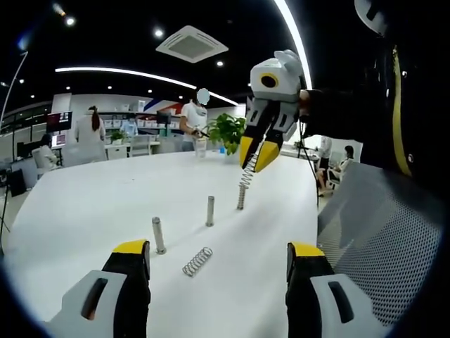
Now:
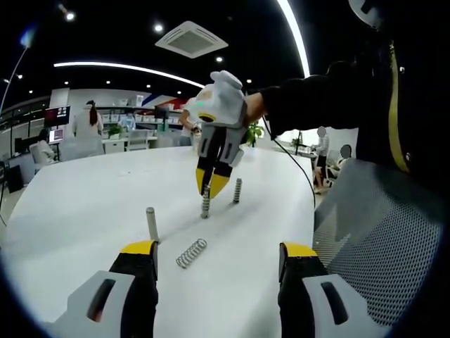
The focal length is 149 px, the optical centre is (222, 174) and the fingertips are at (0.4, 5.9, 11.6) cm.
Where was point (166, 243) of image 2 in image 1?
[172, 252]
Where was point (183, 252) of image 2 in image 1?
[189, 261]
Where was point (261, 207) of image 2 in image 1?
[266, 212]
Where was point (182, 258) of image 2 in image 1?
[188, 266]
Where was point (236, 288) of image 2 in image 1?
[243, 294]
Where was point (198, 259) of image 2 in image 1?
[204, 267]
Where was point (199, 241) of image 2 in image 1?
[204, 249]
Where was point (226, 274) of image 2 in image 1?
[232, 281]
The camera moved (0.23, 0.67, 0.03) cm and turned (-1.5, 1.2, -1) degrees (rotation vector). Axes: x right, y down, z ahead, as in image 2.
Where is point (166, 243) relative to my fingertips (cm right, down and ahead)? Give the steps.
Same point in image 1: (172, 252)
Lens distortion: too large to triangulate
Depth by eye ~ 19.2 cm
Right of the camera ~ -8.2 cm
Down from the camera ~ 10.2 cm
Offset = (right, down, depth) - fingertips = (-8.2, 10.2, 19.2) - (0.4, 5.9, 11.6) = (-8.6, 4.3, 7.6) cm
Between the fingers? no
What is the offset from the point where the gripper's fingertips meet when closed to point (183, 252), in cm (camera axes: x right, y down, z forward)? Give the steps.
Same point in image 1: (189, 261)
Lens distortion: too large to triangulate
Depth by eye ~ 17.4 cm
Right of the camera ~ -5.1 cm
Down from the camera ~ 10.3 cm
Offset = (right, down, depth) - fingertips = (-5.1, 10.3, 17.4) - (0.4, 5.9, 11.6) = (-5.5, 4.4, 5.8) cm
Between the fingers? no
